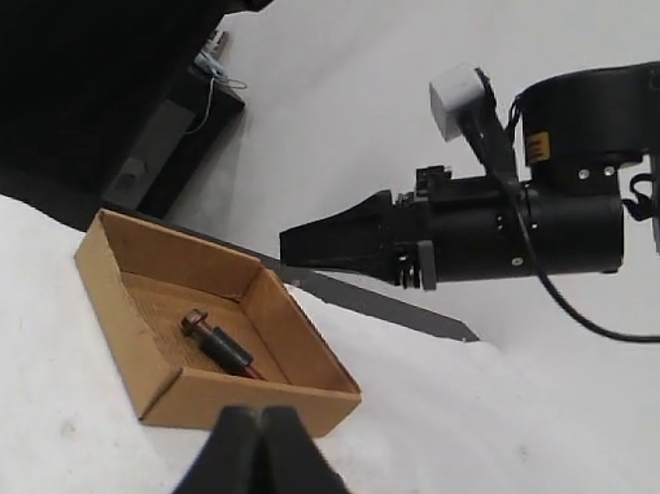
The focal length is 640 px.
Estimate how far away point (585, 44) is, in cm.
85.0
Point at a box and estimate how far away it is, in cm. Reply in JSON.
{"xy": [143, 340], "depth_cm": 34.2}
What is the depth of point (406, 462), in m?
0.476
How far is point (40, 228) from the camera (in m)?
0.436
